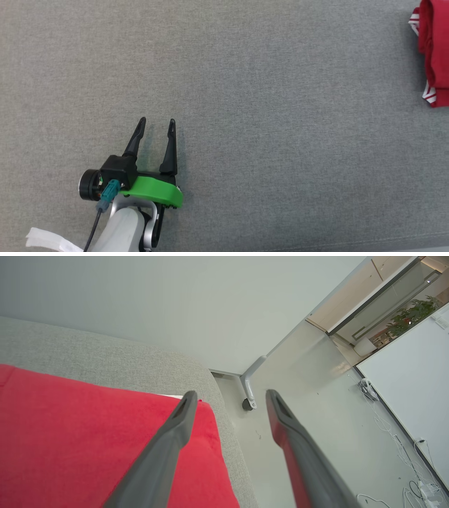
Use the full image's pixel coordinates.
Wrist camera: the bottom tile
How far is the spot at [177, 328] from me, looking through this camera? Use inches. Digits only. 22.1
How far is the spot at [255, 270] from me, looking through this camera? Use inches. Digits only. 18.1
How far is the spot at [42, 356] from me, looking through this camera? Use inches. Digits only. 7.7
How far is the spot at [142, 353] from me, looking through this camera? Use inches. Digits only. 11.5
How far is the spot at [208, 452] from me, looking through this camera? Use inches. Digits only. 8.2
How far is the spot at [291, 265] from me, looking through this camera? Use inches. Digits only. 19.0
